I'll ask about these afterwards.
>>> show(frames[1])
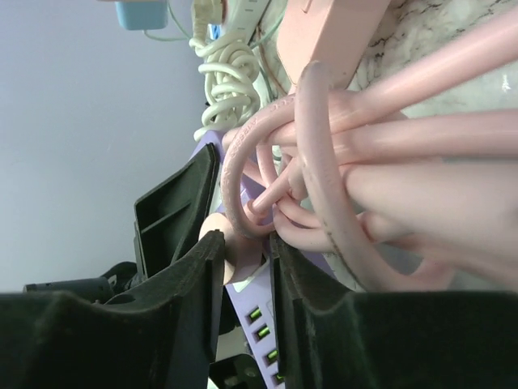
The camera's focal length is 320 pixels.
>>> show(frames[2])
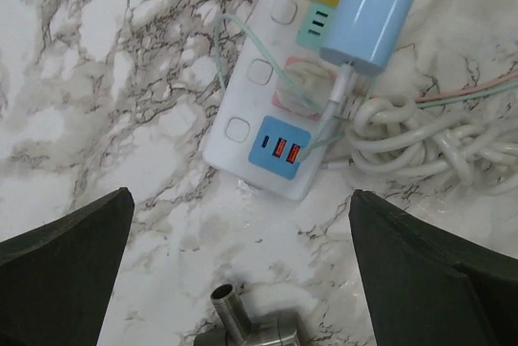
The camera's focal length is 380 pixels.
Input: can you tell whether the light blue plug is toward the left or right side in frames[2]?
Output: right
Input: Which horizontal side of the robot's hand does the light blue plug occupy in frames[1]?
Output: left
